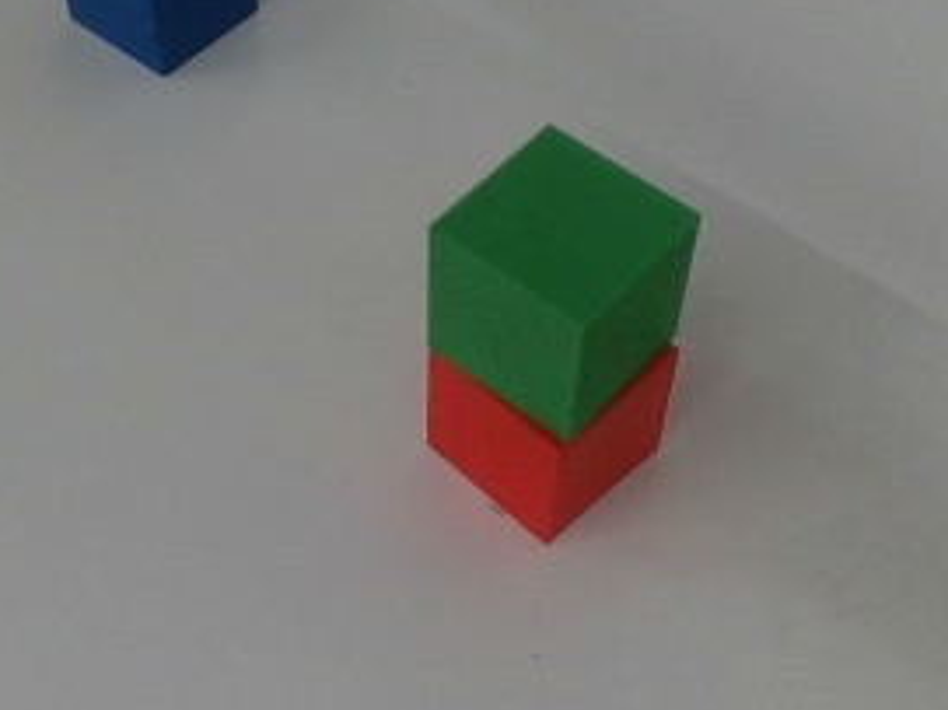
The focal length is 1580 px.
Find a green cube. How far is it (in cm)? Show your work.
Position in the image: (568, 243)
Opposite edges: (480, 382), (630, 171)
Size in pixels = √((630 − 480)² + (382 − 171)²) = 259 px
True size ≈ 6.8 cm
Depth = focal length × true size ÷ size in pixels = 1580 × 6.8 ÷ 259 = 41.5 cm
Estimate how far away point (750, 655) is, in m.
0.428
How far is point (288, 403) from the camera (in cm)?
47.7
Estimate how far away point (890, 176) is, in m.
0.540
